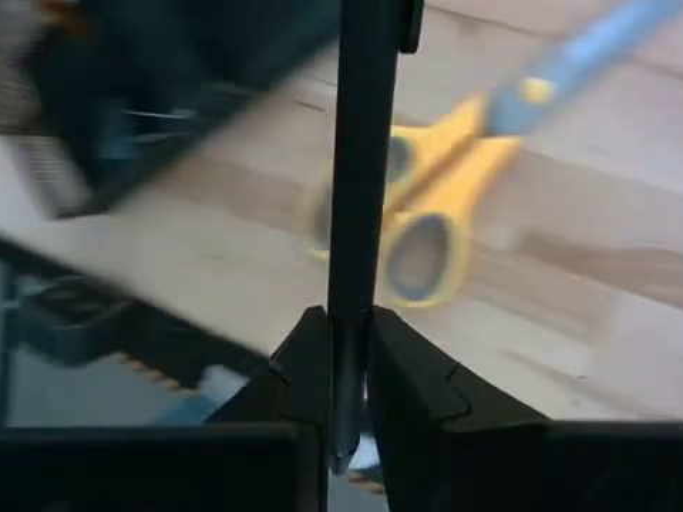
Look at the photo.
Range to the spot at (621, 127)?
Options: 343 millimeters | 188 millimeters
188 millimeters
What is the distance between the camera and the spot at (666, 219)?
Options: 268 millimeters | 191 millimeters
191 millimeters
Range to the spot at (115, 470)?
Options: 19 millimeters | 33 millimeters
33 millimeters
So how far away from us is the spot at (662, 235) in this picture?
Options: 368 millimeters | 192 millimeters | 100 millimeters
192 millimeters
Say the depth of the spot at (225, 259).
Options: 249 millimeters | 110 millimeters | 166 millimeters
249 millimeters
